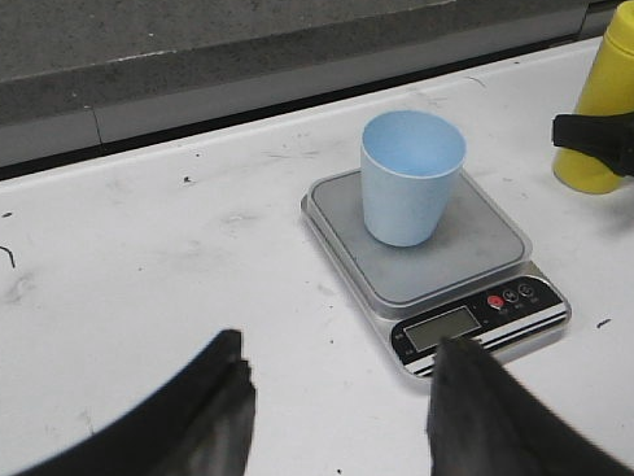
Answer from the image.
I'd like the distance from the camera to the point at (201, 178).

58.9cm.

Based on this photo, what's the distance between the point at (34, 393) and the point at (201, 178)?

23.4cm.

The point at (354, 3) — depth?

63.4cm.

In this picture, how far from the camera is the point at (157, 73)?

56.4cm.

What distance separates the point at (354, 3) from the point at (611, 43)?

25.0cm.

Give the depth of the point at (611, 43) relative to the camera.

50.6cm.

